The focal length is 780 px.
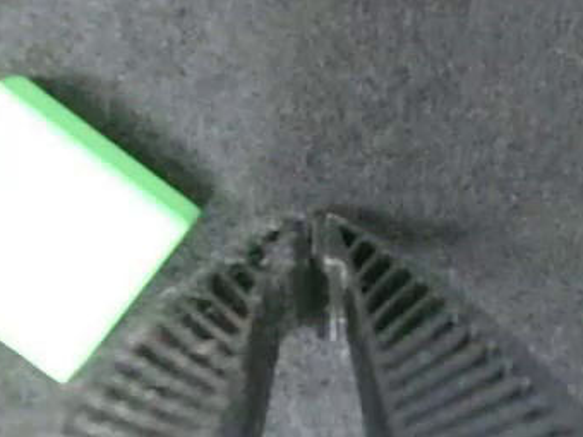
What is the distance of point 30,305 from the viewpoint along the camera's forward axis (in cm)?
12.7

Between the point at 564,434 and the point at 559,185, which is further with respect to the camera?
the point at 559,185

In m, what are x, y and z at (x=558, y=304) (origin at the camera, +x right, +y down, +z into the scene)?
(0.042, 0.014, 0.122)

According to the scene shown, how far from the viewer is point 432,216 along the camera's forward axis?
0.121 m

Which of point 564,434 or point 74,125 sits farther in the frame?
point 74,125

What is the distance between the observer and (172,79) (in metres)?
0.121

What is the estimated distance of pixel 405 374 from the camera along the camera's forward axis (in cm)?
9.3

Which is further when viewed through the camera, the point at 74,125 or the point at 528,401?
the point at 74,125

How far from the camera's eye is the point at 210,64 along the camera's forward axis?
11.9 centimetres

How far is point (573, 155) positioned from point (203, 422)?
67mm

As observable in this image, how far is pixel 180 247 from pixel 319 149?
28 millimetres

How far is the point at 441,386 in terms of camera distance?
90mm

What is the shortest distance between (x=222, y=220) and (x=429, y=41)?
0.044 metres

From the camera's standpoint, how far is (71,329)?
12.7 centimetres

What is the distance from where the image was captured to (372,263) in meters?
0.110

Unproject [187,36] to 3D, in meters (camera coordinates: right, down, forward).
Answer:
(-0.016, -0.028, 0.119)

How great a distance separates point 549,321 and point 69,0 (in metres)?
0.090

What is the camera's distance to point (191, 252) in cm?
13.0

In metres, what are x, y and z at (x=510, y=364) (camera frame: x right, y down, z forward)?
(0.026, 0.017, 0.092)

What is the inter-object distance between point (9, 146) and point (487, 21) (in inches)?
2.87
